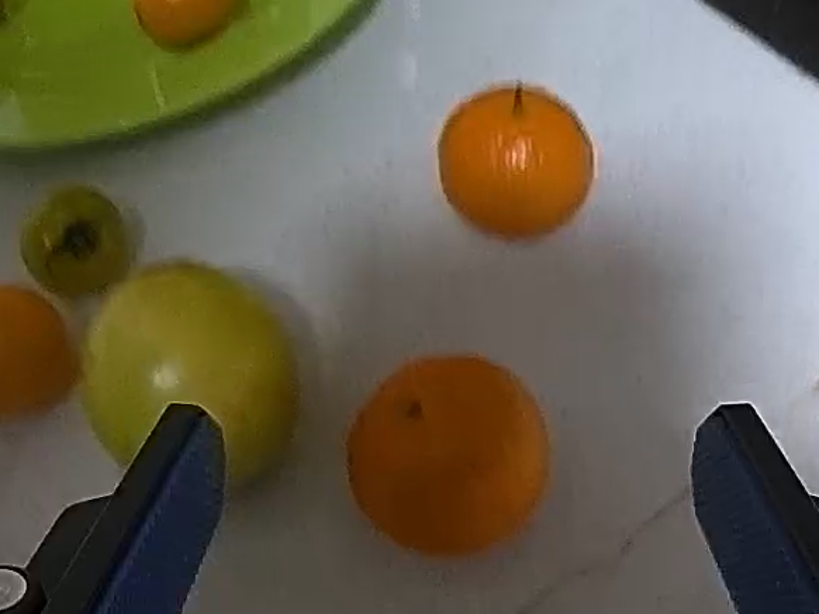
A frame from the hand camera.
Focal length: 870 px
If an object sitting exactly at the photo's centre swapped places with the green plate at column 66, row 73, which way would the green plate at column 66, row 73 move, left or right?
Right
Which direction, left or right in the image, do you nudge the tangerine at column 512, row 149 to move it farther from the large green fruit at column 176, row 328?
Right
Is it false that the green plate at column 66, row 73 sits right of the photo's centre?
Yes
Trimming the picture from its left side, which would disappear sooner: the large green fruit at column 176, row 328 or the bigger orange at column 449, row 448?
The large green fruit
